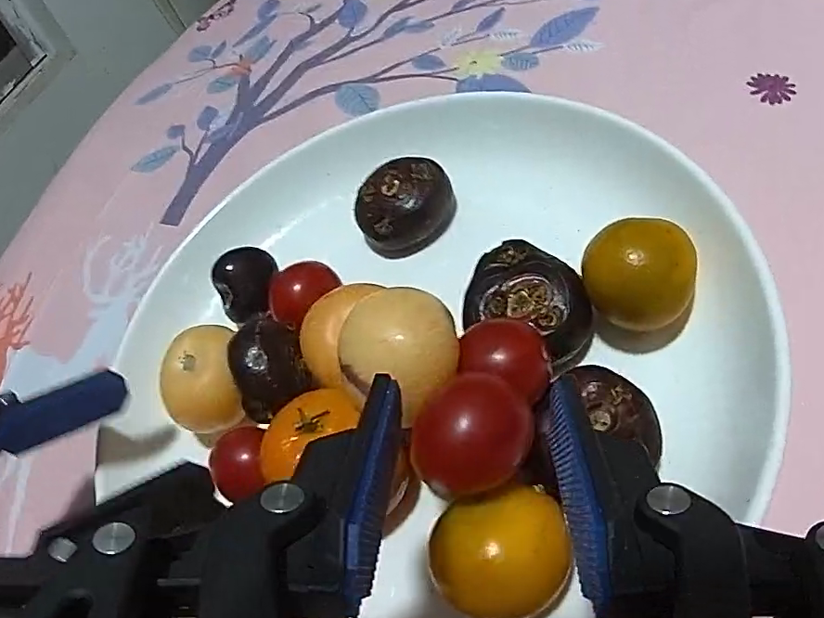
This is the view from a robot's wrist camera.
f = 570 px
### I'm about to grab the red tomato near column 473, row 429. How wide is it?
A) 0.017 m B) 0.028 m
B

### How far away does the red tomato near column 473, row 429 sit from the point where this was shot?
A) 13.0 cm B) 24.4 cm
A

